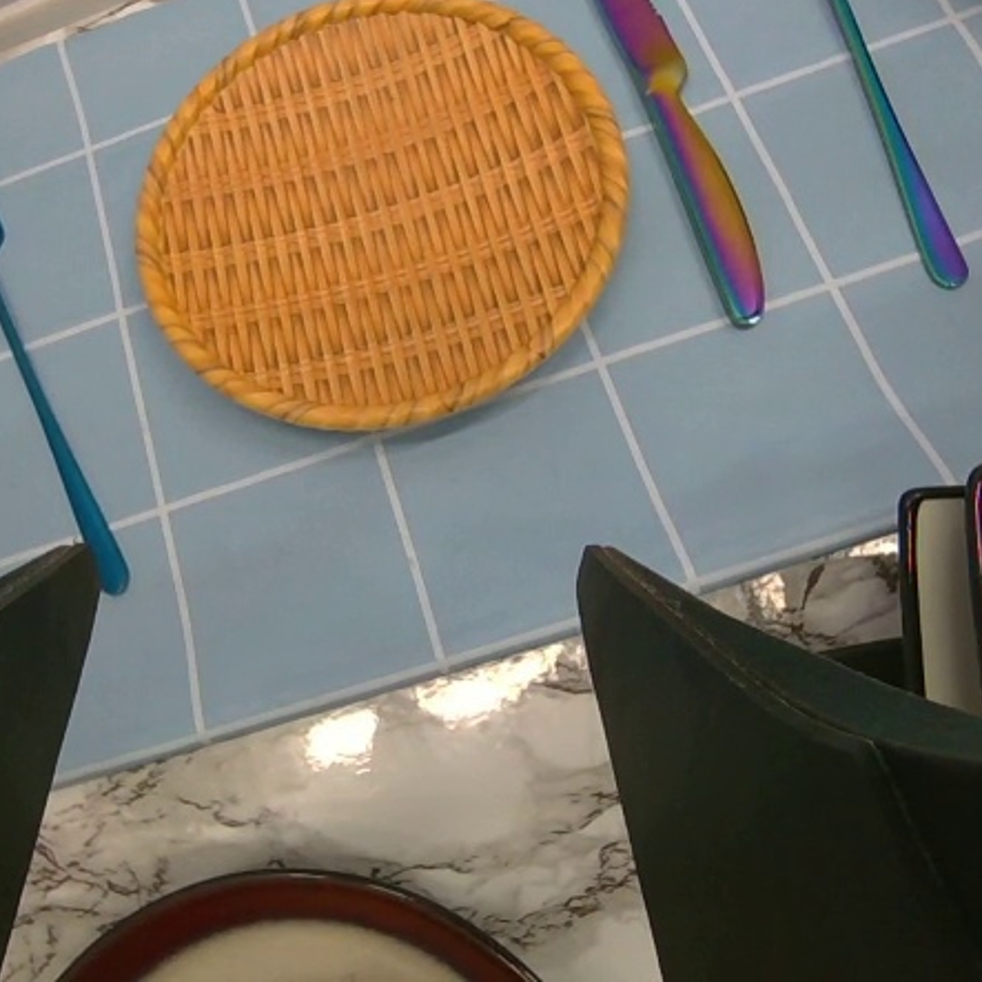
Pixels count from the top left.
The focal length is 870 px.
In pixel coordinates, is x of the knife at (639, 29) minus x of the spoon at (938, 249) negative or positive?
negative
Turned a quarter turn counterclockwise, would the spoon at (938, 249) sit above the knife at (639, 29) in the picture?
yes
